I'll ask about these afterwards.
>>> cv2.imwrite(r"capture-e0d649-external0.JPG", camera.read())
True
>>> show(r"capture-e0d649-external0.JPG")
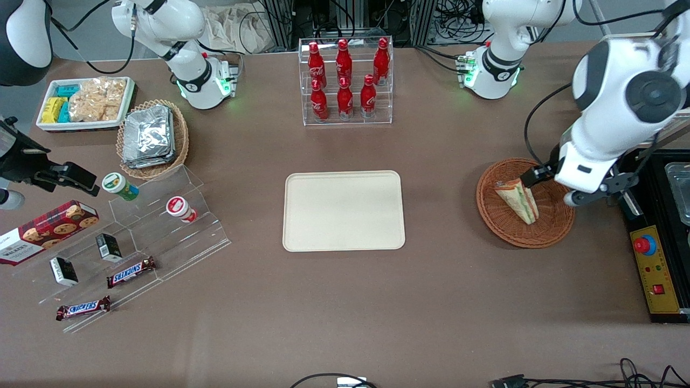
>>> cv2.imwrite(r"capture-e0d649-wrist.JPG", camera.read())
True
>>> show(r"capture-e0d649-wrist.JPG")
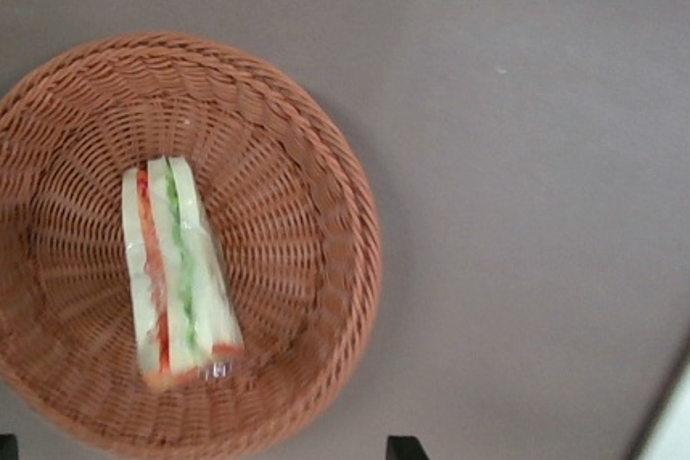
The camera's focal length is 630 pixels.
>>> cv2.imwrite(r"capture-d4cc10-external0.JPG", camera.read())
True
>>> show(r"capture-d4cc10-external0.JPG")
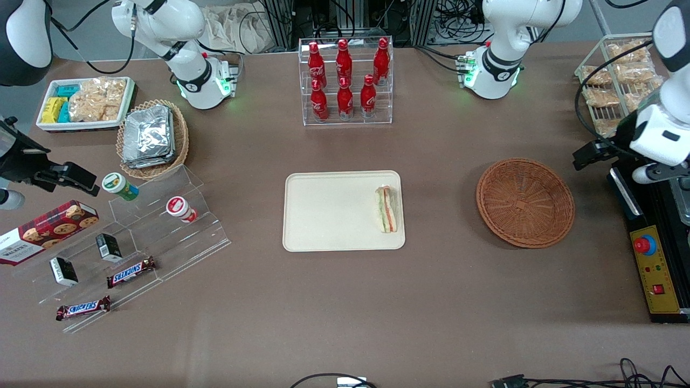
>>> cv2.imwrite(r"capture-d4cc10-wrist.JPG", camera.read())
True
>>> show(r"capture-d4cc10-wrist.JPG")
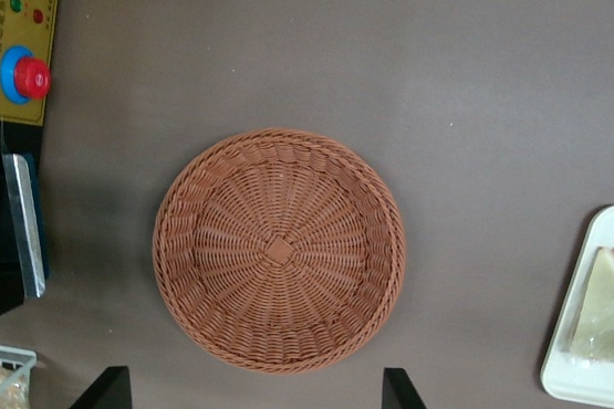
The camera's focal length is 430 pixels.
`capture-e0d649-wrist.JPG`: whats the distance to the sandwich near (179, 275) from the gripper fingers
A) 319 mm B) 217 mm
B
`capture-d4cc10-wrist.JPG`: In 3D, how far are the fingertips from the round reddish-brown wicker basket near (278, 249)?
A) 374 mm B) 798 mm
A
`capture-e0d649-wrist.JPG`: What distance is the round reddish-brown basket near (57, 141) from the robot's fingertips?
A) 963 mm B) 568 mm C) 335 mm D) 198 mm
C
